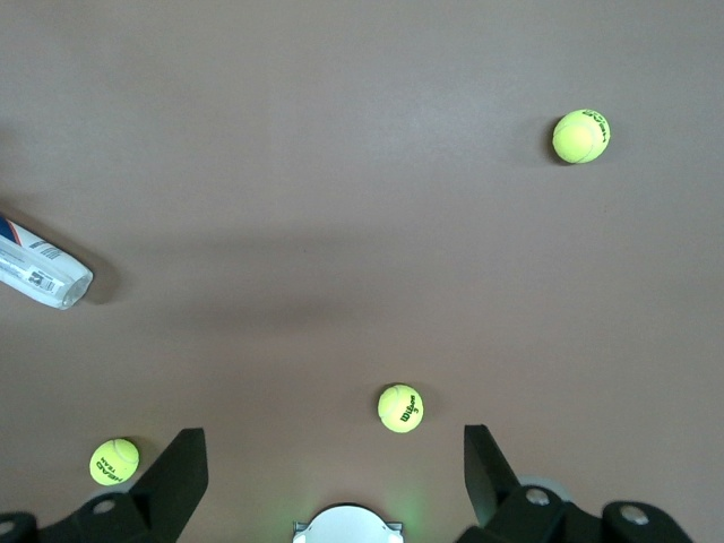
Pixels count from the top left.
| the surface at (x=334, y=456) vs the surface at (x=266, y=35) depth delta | 0.149m. |
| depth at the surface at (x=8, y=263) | 0.582m. |
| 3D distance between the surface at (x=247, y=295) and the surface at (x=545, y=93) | 0.508m. |
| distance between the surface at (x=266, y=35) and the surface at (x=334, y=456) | 0.639m. |
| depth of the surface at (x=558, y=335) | 0.664m. |
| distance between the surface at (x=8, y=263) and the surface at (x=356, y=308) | 0.478m. |
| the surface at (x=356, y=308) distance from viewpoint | 0.661m. |
